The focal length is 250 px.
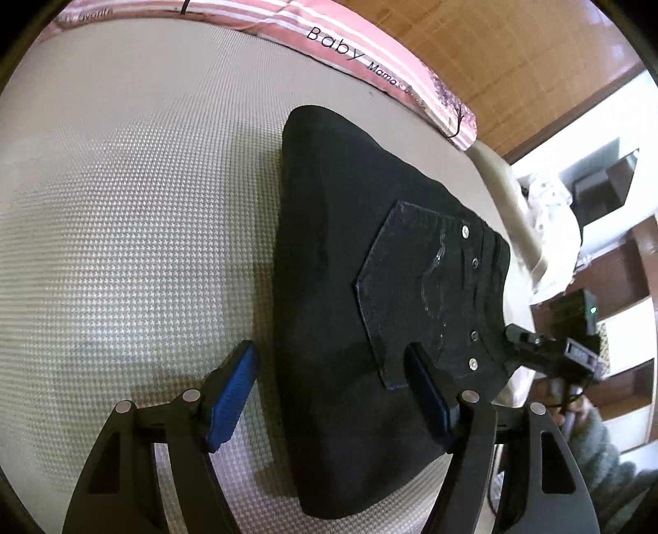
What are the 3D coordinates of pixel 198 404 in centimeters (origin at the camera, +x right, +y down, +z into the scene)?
(-4.2, 4.1, 6.6)

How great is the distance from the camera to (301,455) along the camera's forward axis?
0.324 feet

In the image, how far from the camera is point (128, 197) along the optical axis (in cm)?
10.4

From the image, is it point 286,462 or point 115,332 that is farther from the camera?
point 286,462

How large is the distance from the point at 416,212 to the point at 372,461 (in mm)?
149

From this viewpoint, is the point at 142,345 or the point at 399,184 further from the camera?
the point at 399,184

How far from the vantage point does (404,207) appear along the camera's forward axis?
0.481ft

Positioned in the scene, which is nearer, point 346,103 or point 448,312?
point 448,312

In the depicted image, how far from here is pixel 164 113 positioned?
12.9 centimetres

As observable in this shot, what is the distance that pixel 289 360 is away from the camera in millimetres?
108

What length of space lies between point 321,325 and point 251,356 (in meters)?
0.03

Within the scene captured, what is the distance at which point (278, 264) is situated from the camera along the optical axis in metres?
0.12

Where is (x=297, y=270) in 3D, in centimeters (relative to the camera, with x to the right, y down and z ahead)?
(-1.5, -0.4, 11.5)

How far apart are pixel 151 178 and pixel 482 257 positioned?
0.879ft

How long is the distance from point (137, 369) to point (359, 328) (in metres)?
0.11

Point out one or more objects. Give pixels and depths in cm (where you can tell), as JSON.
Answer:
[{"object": "pale woven mattress", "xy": [123, 214], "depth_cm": 10.1}, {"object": "back pocket", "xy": [415, 284], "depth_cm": 15.1}, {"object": "pink striped bolster", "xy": [370, 54]}]

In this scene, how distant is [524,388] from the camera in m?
0.34

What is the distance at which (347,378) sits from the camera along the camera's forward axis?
11.2 centimetres
